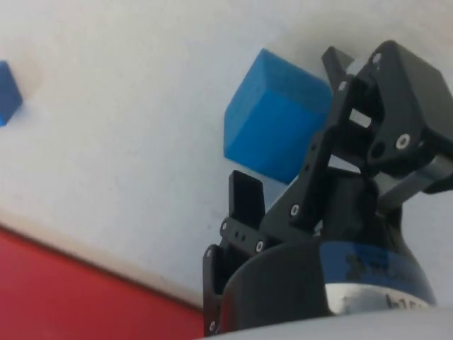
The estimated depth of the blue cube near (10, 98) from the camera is twenty-seven centimetres.
